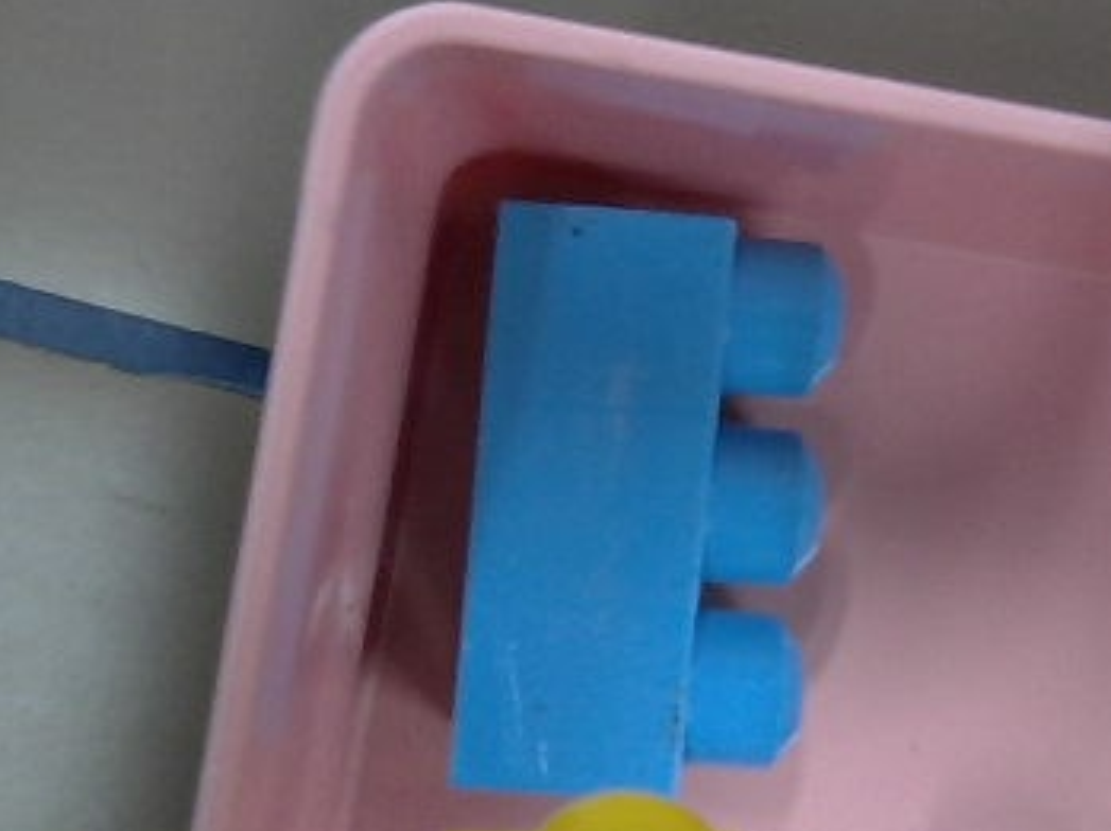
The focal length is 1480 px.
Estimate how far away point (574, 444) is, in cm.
23.5
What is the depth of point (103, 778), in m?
0.27
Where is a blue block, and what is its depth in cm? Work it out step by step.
Position in the image: (622, 504)
Edges: (474, 492), (820, 521)
Size in pixels = sqrt((820 - 474)^2 + (521 - 492)^2) = 347 px
Actual size ≈ 5.8 cm
Depth = focal length * actual size / size in pixels = 1480 * 5.8 / 347 = 24.7 cm
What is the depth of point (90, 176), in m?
0.26
